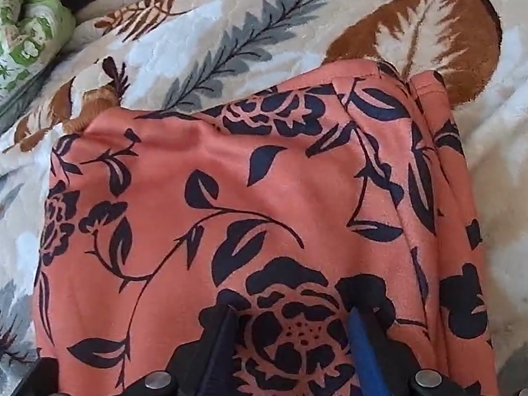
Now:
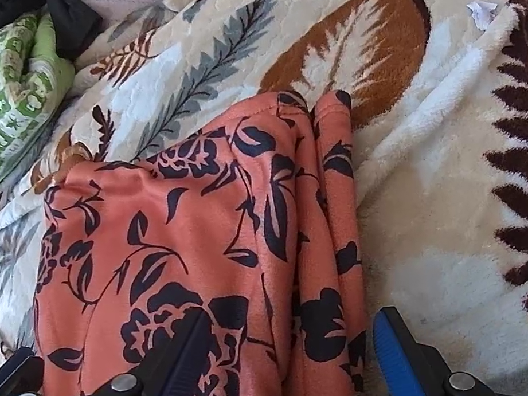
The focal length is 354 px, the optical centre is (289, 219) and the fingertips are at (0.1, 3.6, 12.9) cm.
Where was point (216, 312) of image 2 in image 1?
[344, 293]
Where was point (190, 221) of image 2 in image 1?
[299, 185]
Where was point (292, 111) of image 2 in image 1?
[394, 83]
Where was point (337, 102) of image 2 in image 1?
[436, 82]
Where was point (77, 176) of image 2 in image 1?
[107, 124]
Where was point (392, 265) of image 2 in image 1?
[493, 246]
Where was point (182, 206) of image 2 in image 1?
[279, 167]
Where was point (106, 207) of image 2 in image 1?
[139, 163]
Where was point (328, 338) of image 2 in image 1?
[474, 314]
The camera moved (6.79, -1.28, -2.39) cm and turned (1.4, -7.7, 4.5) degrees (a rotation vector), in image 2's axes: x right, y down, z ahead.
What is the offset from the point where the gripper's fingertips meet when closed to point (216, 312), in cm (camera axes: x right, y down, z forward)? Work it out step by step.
In image 1: (344, 293)
Lens distortion: small
Without the rotation = (344, 293) rotated by (-1.4, 7.7, -4.5) degrees = (401, 298)
Parallax in x = 401 - 216 = 185 px
Pixels from centre = 401 - 289 = 112 px
Depth = (focal length * move right - pixels from centre * move ahead) / parallax = (354 * 6.79 - 112 * (-2.39)) / 185 = (2403.66 - (-267.68)) / 185 = 2671.34 / 185 = 14.4 cm
Right of the camera: about -3.1 cm
Down from the camera: about 3.9 cm
From the fingertips = (right, down, depth) - fingertips = (-3.1, 3.9, 14.4) - (0.1, 3.6, 12.9) = (-3.2, 0.3, 1.5) cm
Is that point where the fingertips would close? maybe
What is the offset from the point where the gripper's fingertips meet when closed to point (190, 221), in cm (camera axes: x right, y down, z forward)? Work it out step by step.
In image 1: (299, 185)
Lens distortion: small
Without the rotation = (299, 185) rotated by (-1.4, 7.7, -4.5) degrees = (345, 191)
Parallax in x = 345 - 190 = 155 px
Pixels from centre = 345 - 289 = 56 px
Depth = (focal length * move right - pixels from centre * move ahead) / parallax = (354 * 6.79 - 56 * (-2.39)) / 155 = (2403.66 - (-133.84)) / 155 = 2537.5 / 155 = 16.4 cm
Right of the camera = (x - centre x) * depth / focal length = (190 - 289) * 16.4 / 354 = -4.6 cm
Down from the camera = (y - centre y) * depth / focal length = (221 - 219) * 16.4 / 354 = 0.1 cm
From the fingertips = (right, down, depth) - fingertips = (-4.6, 0.1, 16.4) - (0.1, 3.6, 12.9) = (-4.7, -3.5, 3.5) cm
Is that point where the fingertips would close? no
